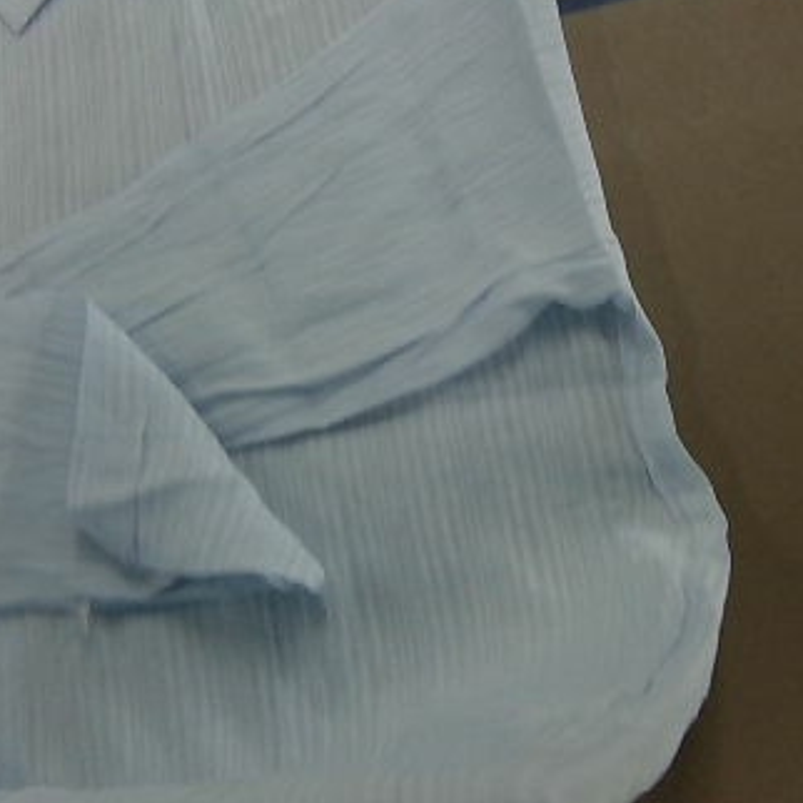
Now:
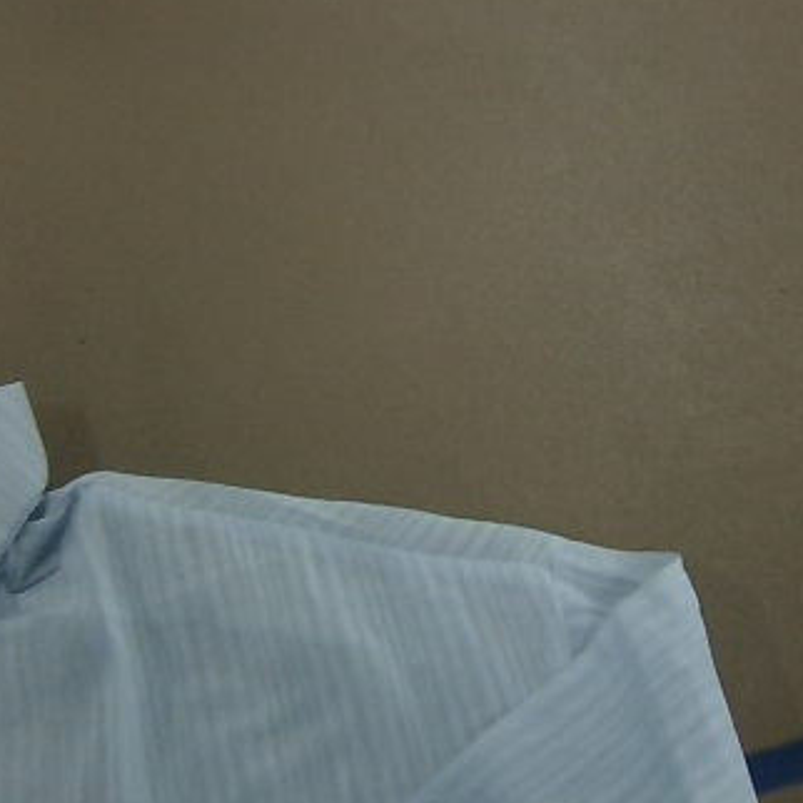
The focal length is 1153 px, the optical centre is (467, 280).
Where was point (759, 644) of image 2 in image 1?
out of view
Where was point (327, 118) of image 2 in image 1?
out of view
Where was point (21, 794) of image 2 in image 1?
[133, 24]
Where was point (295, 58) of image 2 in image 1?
out of view
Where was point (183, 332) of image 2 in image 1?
out of view
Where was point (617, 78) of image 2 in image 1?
out of view
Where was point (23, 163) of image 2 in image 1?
out of view
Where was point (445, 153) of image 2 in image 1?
out of view
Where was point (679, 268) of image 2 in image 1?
out of view
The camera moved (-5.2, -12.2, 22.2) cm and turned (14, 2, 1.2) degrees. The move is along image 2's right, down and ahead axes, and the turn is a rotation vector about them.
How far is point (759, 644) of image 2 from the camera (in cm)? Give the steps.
Same point in image 1: out of view, so can't triangulate
Depth by eye ~ 31.5 cm
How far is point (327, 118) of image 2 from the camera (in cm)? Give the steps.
Same point in image 1: out of view, so can't triangulate
Depth by eye ~ 43.7 cm
